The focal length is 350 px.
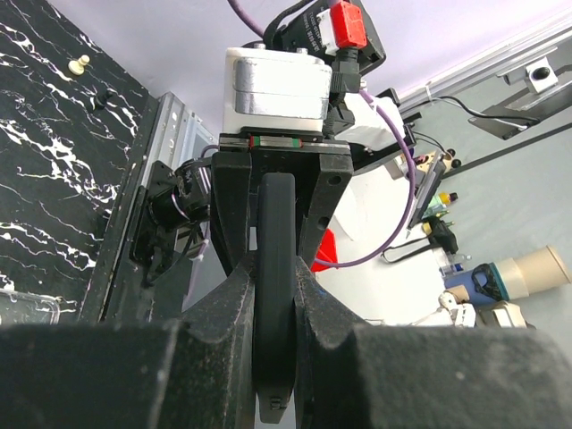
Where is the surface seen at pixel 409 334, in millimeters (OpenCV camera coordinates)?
(13, 11, 34)

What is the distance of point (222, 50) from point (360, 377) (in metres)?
0.698

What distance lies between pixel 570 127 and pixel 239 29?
9.131 feet

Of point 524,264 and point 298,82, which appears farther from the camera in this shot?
point 524,264

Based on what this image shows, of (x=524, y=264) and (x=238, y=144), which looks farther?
(x=524, y=264)

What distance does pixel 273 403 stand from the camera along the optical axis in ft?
0.330

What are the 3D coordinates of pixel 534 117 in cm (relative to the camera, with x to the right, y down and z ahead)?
(42.4, -16.6, 57.4)

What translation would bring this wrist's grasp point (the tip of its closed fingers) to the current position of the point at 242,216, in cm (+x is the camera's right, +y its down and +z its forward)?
(-2.1, -1.9, 6.5)

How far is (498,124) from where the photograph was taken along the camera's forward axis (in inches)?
22.95

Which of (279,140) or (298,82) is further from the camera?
(279,140)

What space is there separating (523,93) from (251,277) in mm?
804

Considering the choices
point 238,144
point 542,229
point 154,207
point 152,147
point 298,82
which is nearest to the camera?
point 298,82

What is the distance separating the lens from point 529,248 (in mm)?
2189

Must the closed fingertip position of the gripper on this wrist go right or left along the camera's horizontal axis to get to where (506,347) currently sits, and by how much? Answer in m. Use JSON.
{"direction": "right", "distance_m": 0.023}

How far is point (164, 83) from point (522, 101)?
0.704 m

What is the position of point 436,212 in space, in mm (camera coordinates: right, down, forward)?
(1090, -36, 2419)

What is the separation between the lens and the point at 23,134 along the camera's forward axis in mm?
426

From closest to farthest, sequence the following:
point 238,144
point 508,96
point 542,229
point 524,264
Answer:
1. point 238,144
2. point 508,96
3. point 524,264
4. point 542,229

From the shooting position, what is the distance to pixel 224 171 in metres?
0.191

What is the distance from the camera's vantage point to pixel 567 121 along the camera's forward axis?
7.980 feet

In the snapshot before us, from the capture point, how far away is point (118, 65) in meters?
0.620

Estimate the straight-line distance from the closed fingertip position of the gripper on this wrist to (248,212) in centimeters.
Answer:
7.2

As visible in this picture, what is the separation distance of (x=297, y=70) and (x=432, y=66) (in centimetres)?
66.7

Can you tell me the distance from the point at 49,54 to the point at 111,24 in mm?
135

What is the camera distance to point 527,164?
2.433 metres

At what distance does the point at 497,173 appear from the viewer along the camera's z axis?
2.500m

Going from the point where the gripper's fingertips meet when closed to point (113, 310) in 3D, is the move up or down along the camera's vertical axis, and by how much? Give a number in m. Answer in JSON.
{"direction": "down", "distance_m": 0.102}
